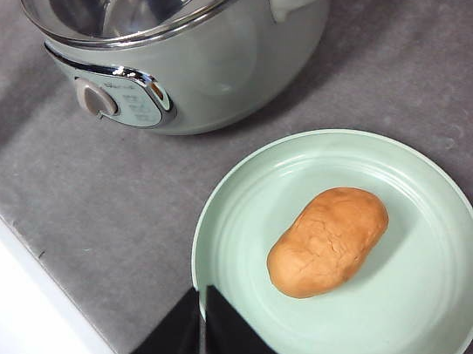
To fit around the potato, the fingers should spread 2.0 inches.
A ruler laid along the potato would read about 3.5 inches.
The potato has a depth from the camera of 10.0 inches.
Looking through the camera, the plate is about 10.4 inches away.
